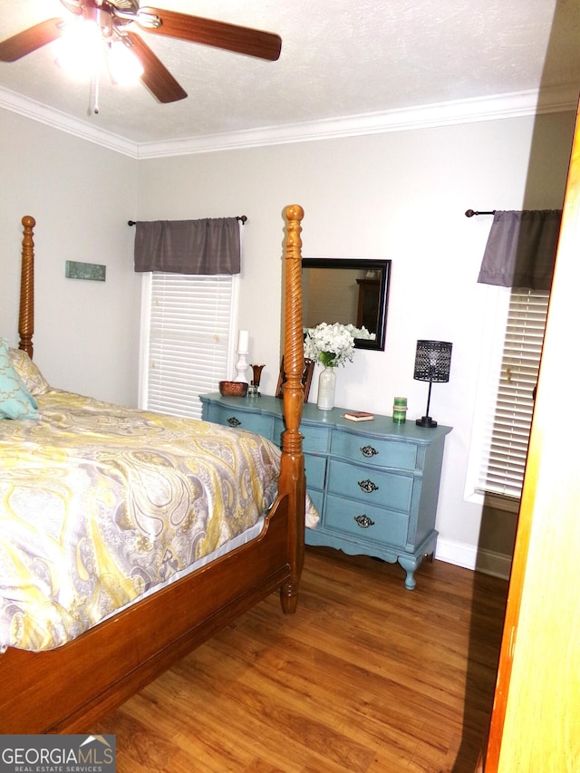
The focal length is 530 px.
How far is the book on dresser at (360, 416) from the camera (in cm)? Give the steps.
Opposite edges: (344, 416), (374, 417)
True size ≈ 17.8 cm
Size in pixels = sqrt((374 - 344)^2 + (417 - 416)^2) = 30 px
Distance from the camera = focal length * true size / size in pixels = 530 * 17.8 / 30 = 314.5 cm
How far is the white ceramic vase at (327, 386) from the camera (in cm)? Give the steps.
Opposite edges: (327, 367), (324, 410)
True size ≈ 27.3 cm
Size in pixels = sqrt((327 - 324)^2 + (410 - 367)^2) = 43 px
Distance from the camera = focal length * true size / size in pixels = 530 * 27.3 / 43 = 336.5 cm
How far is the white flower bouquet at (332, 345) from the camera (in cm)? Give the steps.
Opposite edges: (304, 345), (354, 345)
True size ≈ 30.6 cm
Size in pixels = 354 - 304 = 50 px
Distance from the camera = focal length * true size / size in pixels = 530 * 30.6 / 50 = 324.4 cm
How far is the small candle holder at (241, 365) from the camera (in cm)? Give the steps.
Opposite edges: (242, 353), (241, 382)
True size ≈ 20.9 cm
Size in pixels = sqrt((242 - 241)^2 + (382 - 353)^2) = 29 px
Distance from the camera = focal length * true size / size in pixels = 530 * 20.9 / 29 = 382.0 cm
